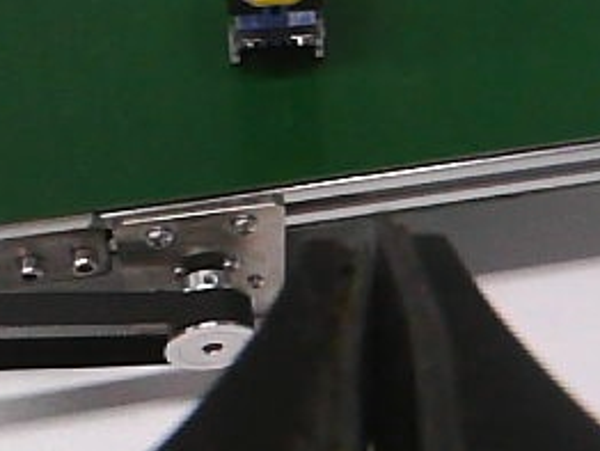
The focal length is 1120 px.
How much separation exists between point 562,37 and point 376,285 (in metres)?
0.255

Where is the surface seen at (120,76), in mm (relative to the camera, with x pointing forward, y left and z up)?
(348, 56, 46)

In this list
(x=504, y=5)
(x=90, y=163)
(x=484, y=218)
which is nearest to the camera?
(x=90, y=163)

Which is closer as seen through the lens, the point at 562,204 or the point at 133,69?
the point at 133,69

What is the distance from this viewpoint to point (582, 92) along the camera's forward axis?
342 mm

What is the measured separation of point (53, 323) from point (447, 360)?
244mm

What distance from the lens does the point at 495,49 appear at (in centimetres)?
35.2

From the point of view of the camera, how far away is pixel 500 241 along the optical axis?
0.396m

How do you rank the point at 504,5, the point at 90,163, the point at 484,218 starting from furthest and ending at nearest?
1. the point at 484,218
2. the point at 504,5
3. the point at 90,163

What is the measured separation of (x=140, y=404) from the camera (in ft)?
1.214

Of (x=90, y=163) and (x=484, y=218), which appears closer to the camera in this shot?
(x=90, y=163)

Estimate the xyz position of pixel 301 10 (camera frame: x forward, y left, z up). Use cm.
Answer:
(32.8, 0.0, 6.3)

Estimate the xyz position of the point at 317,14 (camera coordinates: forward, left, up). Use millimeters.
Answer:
(331, -5, 62)

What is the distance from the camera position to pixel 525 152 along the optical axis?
1.094 feet

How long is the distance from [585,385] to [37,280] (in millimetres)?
174

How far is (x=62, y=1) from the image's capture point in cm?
36.5

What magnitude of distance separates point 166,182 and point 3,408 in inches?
3.79

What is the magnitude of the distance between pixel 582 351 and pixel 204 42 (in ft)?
0.522

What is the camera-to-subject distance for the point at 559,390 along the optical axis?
87 millimetres

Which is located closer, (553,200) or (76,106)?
(76,106)

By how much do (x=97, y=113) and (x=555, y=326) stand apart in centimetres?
16.5

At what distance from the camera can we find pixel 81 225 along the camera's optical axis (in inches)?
12.61

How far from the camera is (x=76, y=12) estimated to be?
14.28 inches
